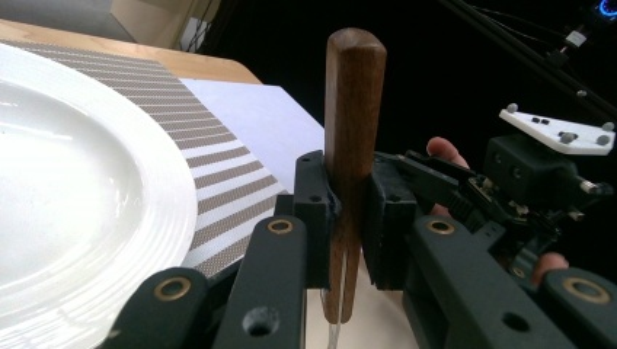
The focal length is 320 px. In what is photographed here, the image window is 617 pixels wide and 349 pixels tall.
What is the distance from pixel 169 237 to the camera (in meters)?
0.176

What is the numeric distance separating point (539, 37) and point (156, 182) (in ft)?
3.711

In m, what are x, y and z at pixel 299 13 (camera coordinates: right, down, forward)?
(-0.030, -0.621, 1.216)

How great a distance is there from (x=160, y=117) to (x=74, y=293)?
8.06 inches

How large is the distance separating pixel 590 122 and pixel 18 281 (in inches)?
45.85

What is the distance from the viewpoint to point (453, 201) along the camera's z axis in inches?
8.70

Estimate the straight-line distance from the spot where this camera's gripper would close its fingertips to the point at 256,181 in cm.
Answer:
21.8

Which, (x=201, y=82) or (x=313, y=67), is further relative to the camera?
(x=313, y=67)

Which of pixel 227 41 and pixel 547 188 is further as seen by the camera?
pixel 227 41

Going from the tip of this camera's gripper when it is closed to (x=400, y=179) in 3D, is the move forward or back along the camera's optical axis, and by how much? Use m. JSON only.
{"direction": "back", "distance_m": 0.024}

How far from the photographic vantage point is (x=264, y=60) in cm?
132.8

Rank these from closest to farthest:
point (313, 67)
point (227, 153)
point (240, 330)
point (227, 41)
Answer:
1. point (240, 330)
2. point (227, 153)
3. point (313, 67)
4. point (227, 41)

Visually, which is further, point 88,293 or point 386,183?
point 88,293

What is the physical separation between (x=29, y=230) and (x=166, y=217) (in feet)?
0.218

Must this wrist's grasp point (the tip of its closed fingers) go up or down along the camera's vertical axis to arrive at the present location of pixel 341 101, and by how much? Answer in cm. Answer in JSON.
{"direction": "up", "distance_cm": 2.5}

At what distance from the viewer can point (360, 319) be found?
0.853 feet

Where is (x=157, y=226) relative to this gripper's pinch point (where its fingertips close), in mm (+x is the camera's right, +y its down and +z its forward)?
(-96, 23, 67)

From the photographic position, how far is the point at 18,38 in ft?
0.980

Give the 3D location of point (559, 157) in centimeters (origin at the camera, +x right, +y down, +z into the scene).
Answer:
(15.6, -1.0, 19.2)

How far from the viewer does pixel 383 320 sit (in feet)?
0.902

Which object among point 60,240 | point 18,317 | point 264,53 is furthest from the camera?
point 264,53

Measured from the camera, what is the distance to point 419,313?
7.0cm

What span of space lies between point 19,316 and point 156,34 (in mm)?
1983

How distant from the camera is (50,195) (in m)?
0.182

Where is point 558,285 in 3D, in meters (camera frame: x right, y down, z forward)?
(0.044, 0.020, 0.055)

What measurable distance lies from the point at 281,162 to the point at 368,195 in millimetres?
294

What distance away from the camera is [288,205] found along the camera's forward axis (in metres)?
0.092
